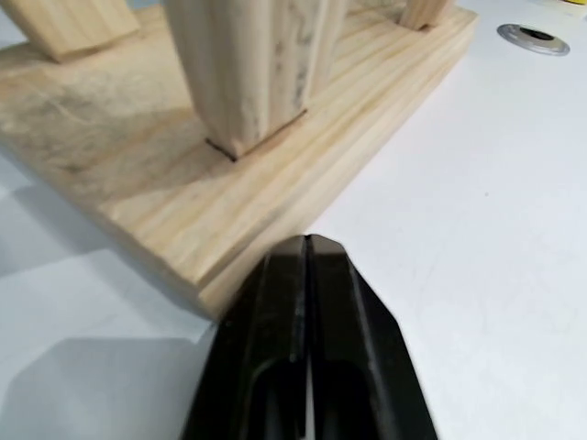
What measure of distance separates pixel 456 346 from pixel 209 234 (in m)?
0.084

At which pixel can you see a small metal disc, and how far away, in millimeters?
[537, 36], 243 millimeters

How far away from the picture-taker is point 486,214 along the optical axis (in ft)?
0.397

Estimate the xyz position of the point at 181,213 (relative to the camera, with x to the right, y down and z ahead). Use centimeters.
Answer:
(-3.2, -0.6, 7.7)

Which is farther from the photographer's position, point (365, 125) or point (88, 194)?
point (365, 125)

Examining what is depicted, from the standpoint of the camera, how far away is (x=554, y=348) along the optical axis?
0.297ft

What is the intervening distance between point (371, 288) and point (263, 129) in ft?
0.178

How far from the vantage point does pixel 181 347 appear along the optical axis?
82mm

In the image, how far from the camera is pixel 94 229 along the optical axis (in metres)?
0.099

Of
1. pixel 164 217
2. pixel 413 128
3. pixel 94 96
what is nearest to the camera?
pixel 164 217

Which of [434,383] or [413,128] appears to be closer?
[434,383]

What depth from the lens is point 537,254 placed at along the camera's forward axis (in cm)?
11.2

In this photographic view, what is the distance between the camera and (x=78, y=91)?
109 mm

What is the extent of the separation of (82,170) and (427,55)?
16.9 centimetres

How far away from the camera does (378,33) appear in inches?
6.43

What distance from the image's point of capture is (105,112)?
10.2cm

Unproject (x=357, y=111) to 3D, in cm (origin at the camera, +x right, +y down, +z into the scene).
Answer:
(2.5, -5.0, 11.2)

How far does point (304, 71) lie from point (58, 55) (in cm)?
11.6
